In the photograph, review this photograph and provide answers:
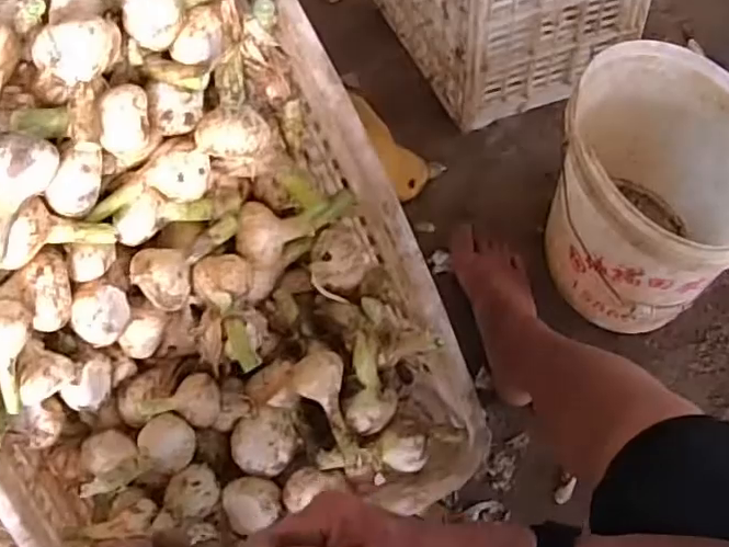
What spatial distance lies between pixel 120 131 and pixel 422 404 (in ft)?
1.10

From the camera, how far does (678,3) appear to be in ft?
3.78

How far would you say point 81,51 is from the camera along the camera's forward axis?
0.39 metres

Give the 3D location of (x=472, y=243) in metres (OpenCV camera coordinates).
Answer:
(0.139, -0.038, 0.856)

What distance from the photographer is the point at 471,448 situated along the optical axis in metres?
0.52

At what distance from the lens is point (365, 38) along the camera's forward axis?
1095 millimetres

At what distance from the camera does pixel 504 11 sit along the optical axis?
0.78m

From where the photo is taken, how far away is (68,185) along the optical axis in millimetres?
423

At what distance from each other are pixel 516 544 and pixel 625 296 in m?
0.48

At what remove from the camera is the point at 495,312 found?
0.77 metres

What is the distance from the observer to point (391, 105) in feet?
3.33

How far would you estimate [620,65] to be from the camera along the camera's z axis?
2.418 feet

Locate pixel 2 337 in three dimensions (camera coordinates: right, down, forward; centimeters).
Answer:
(-23.6, 4.3, 39.6)

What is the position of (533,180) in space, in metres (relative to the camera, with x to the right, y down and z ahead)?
(0.248, -0.131, 0.946)
